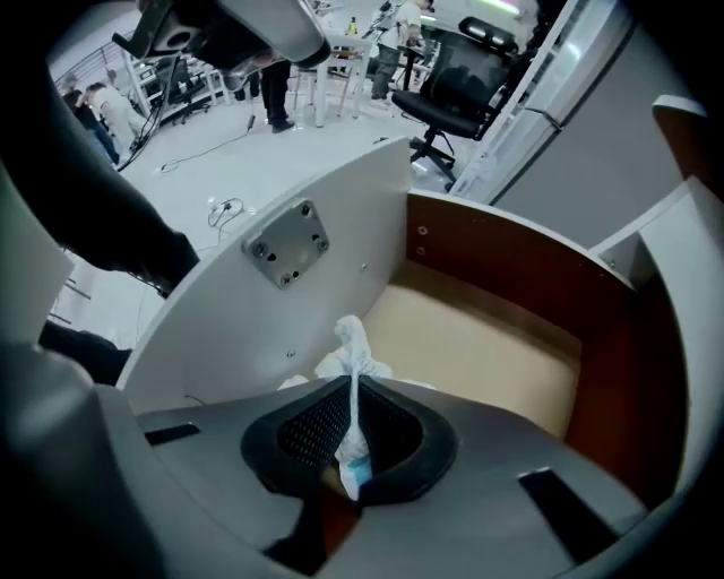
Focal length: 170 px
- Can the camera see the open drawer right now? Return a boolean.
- True
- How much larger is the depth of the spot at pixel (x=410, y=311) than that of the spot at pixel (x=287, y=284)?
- Around 0.102 m.
